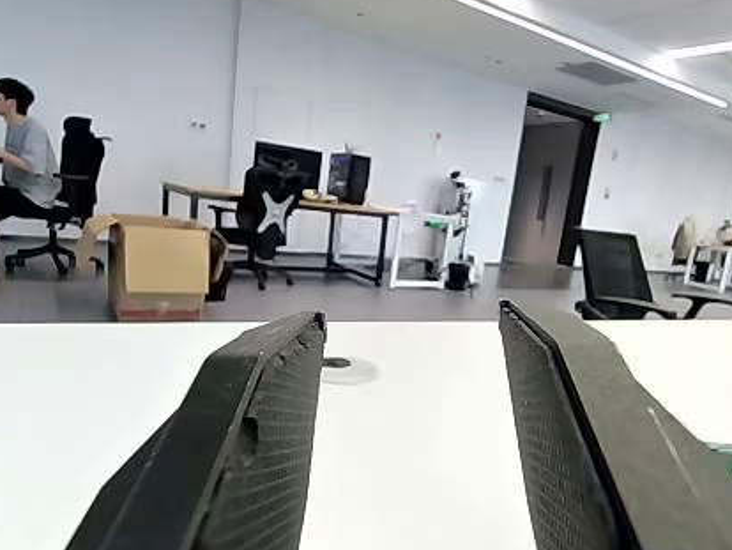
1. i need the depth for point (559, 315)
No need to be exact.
8 centimetres
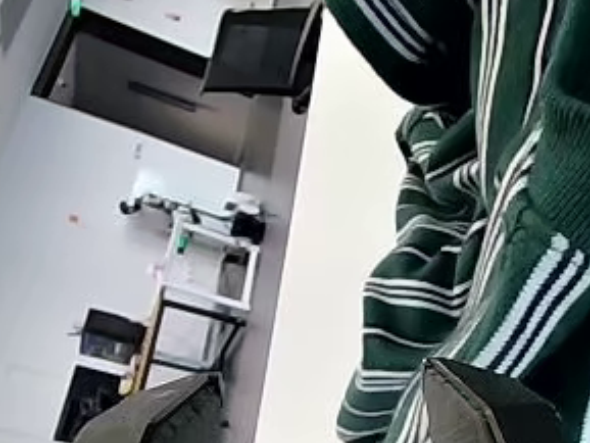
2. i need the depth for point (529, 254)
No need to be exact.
11 centimetres
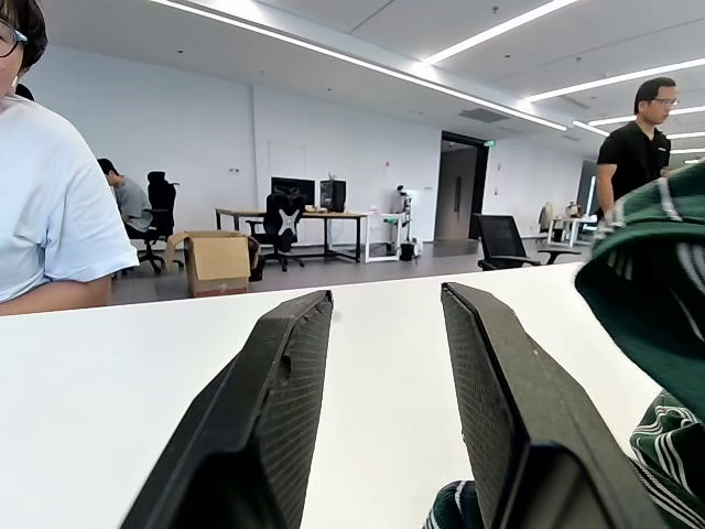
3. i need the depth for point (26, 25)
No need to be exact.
63 centimetres
